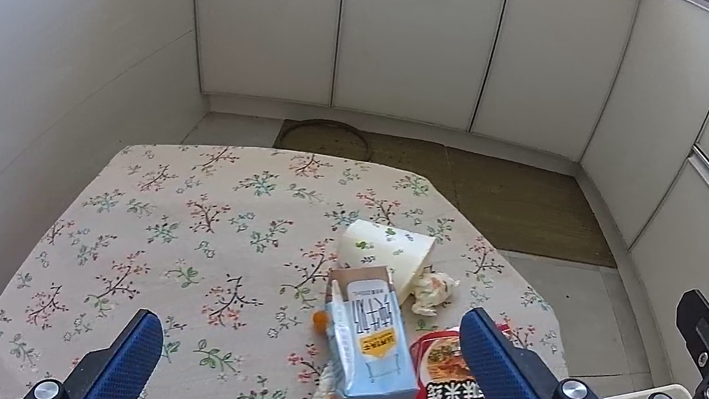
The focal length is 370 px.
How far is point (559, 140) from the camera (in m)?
0.897
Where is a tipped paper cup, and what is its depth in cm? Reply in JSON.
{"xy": [387, 249], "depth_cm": 33.6}
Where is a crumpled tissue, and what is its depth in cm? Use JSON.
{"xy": [432, 290], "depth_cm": 32.3}
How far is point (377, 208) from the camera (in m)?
0.424
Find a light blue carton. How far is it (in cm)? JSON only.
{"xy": [369, 347], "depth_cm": 25.0}
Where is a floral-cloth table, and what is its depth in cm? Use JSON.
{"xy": [170, 240], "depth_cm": 36.9}
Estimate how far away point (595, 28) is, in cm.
65.0
